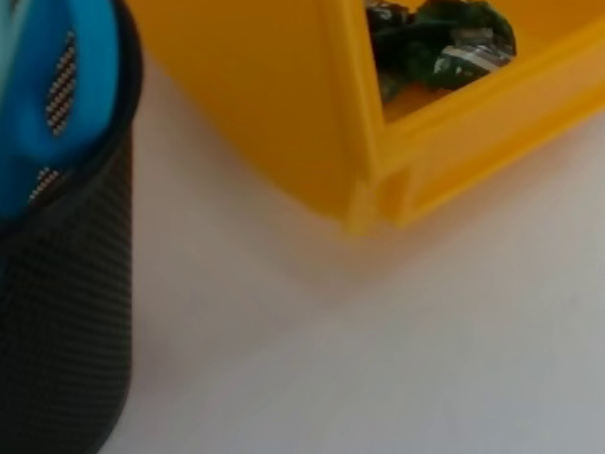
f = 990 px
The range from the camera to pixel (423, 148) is 0.223 metres.
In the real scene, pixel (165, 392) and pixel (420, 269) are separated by 0.080 metres, point to point.
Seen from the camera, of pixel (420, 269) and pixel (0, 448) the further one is pixel (420, 269).
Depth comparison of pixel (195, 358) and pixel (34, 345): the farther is pixel (195, 358).
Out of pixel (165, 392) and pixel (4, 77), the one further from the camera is pixel (165, 392).
